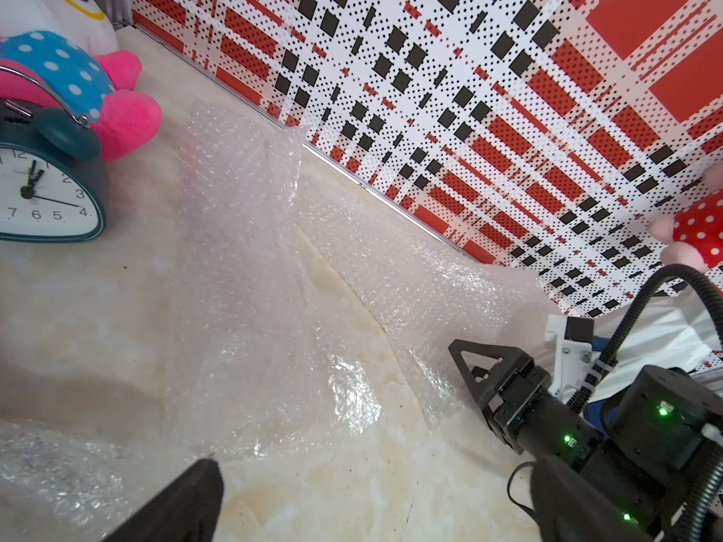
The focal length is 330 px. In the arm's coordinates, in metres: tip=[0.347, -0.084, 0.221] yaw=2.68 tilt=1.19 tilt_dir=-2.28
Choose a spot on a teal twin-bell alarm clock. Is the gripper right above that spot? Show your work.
Teal twin-bell alarm clock: pixel (17, 192)
Going straight down, the gripper lands at: (225, 522)
Error right in the image ≈ -0.190 m
Error up in the image ≈ 0.168 m
Image right, in the arm's axes = (cos(yaw), sin(yaw)) = (cos(2.68), sin(2.68)) = (-0.895, 0.445)
Image up, in the arm's axes = (-sin(yaw), cos(yaw)) = (-0.445, -0.895)
Move = error right * image right + error up * image up = -0.190 * (-0.895, 0.445) + 0.168 * (-0.445, -0.895) = (0.095, -0.235) m
Target = tip + move = (0.347, -0.084) + (0.095, -0.235) = (0.442, -0.319) m
Distance to move = sqrt(0.095^2 + (-0.235)^2) = 0.253 m
Lined up (within 0.02 m)? 0.253 >= 0.02, so no
